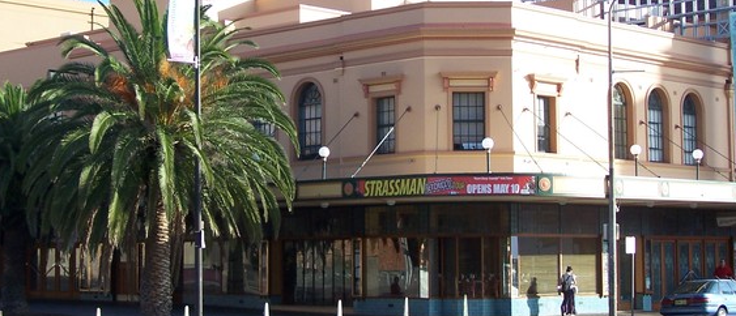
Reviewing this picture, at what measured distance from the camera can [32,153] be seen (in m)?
34.2

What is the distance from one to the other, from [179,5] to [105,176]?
16.7 ft

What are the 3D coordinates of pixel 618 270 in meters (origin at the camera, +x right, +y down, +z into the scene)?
(8.11, 3.66, 41.20)

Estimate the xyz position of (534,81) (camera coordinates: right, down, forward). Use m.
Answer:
(5.00, -2.30, 38.28)

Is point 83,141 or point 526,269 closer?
point 83,141

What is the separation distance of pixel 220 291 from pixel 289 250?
3.63 meters

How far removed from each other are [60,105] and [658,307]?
2101cm

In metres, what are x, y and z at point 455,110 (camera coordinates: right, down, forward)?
(2.63, -1.43, 38.09)

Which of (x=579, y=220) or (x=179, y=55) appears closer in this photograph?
(x=179, y=55)

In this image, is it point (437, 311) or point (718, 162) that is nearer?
point (437, 311)

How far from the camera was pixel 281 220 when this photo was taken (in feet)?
137

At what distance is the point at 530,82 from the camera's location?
38.2m

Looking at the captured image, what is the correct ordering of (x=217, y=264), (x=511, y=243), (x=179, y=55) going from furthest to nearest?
(x=217, y=264) → (x=511, y=243) → (x=179, y=55)

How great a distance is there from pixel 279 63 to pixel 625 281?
1338cm

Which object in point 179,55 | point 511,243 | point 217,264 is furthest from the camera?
point 217,264

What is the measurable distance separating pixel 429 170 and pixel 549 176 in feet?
13.4

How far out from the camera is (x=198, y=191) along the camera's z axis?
30955 mm

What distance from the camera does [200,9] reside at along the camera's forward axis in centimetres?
3291

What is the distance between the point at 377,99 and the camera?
39084 mm

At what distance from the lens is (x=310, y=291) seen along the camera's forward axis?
41.3 metres

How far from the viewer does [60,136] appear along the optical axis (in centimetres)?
3321

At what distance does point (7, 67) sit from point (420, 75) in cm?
2238

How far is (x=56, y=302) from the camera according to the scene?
49361 millimetres
